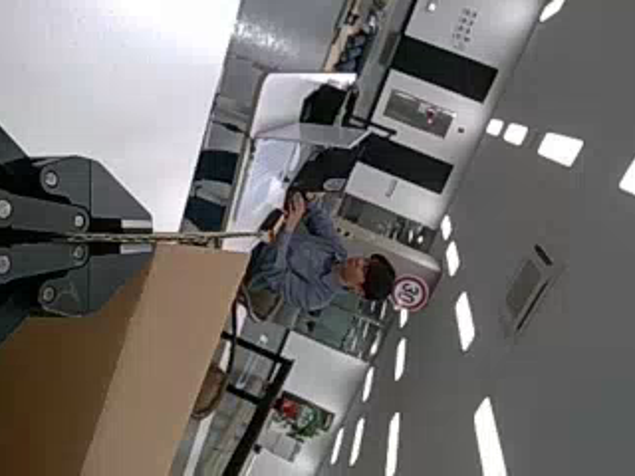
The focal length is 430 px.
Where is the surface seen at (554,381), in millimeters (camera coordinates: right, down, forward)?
(1733, 1053, 3090)

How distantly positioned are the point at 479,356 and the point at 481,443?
3.671 ft

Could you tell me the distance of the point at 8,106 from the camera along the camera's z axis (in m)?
0.287

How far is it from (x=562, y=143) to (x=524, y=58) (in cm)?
523.7

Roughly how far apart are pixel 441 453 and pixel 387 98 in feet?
26.777

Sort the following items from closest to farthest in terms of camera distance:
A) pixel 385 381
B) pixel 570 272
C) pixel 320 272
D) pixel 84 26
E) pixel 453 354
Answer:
pixel 84 26 → pixel 320 272 → pixel 570 272 → pixel 453 354 → pixel 385 381

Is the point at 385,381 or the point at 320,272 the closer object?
the point at 320,272

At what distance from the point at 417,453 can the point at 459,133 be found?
729.6cm

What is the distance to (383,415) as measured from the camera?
7.994m

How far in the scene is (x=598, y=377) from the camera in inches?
104.06

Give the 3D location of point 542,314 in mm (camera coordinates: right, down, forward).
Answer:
(1954, 664, 3676)

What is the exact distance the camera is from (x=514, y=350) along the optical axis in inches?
154.87

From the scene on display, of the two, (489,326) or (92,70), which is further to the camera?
(489,326)

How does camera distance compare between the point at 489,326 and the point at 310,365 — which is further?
the point at 310,365

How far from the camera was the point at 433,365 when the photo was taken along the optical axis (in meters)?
6.229

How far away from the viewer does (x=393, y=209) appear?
36.150 ft

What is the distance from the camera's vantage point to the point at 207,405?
1686mm

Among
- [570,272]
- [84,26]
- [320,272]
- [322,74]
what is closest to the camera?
[84,26]

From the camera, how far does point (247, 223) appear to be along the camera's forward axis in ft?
4.245

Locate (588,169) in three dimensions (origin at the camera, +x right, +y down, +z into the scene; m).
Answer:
(2.522, -0.638, 3.925)

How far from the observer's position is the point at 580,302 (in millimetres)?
3170

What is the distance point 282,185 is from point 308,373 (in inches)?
440.49

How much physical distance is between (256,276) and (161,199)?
1.504 metres
